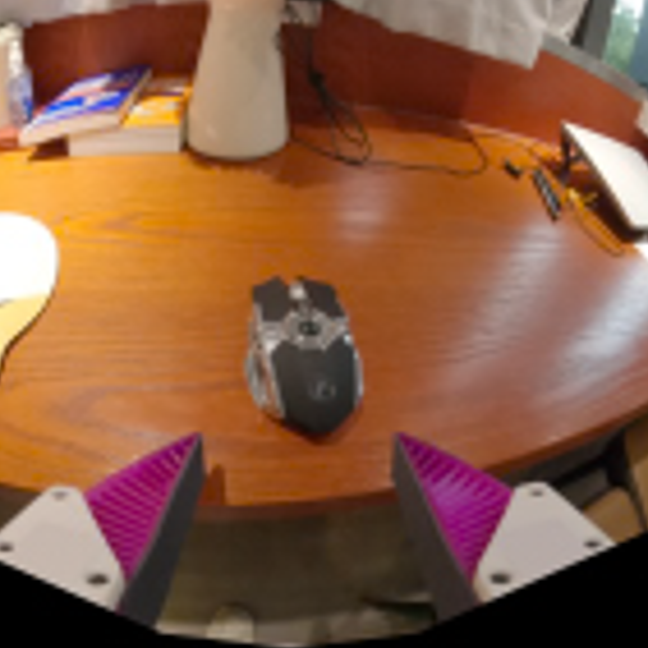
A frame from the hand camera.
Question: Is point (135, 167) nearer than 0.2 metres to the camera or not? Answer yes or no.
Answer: No.

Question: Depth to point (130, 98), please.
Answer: 41.0 centimetres.

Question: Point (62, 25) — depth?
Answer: 39.5 centimetres.

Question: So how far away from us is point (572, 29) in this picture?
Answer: 53.3 centimetres.

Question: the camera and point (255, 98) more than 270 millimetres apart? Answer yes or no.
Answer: Yes.

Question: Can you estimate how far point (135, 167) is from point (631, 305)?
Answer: 63.0 centimetres.

